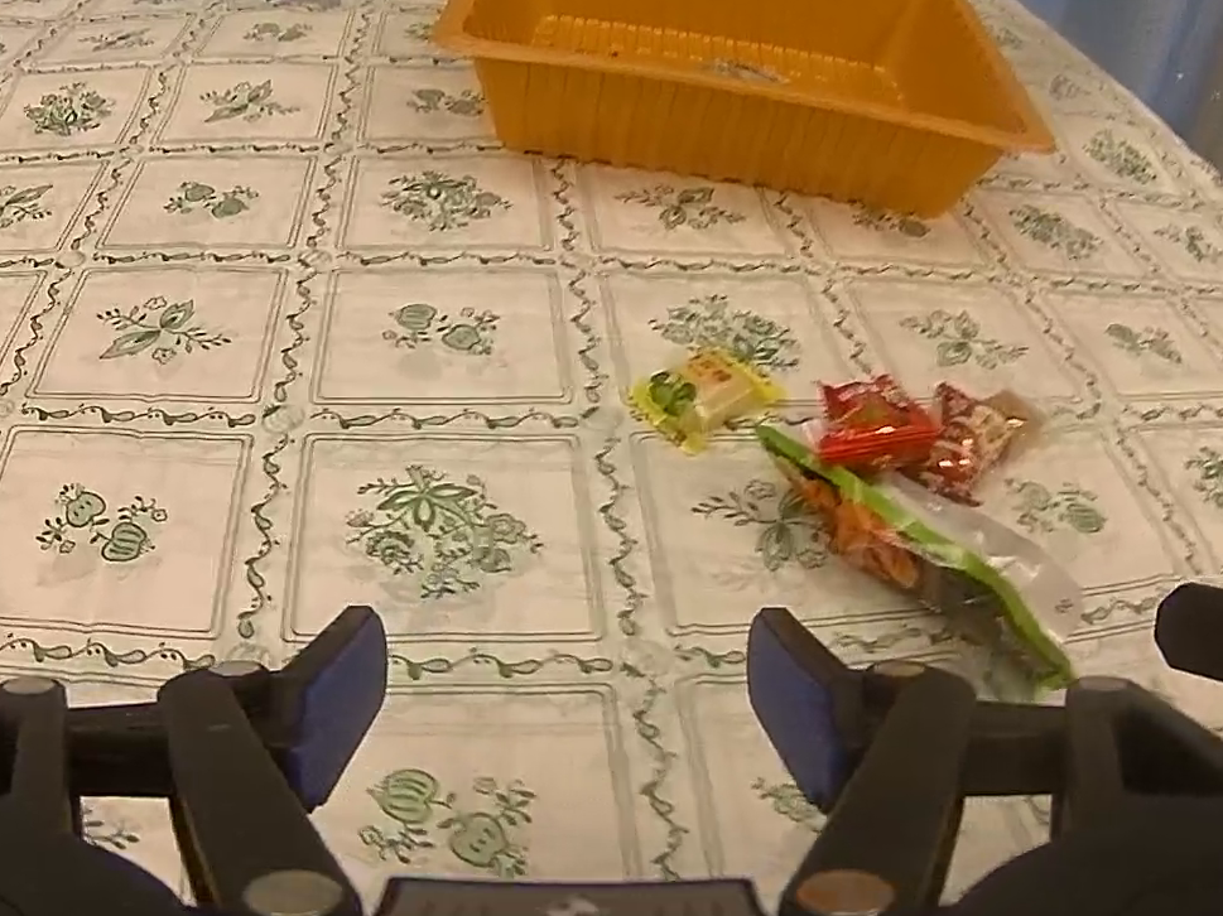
<question>Is the yellow-green candy narrow enough to fit between the fingers when they open to 49 millimeters? Reply YES or NO.</question>
<answer>YES</answer>
<question>Which way across the photo must the yellow-green candy be dragged so that it reaches the brown-red packet at (973, 430)? Answer right or left.</question>
<answer>right</answer>
<question>In the picture, would the brown-red packet at (973, 430) be moved right or left to get to the orange tray at (757, 123)?</question>
<answer>left</answer>
<question>Horizontal centring check: should the red packet at (871, 420) move left or right, with the camera held still?</question>
<answer>left</answer>
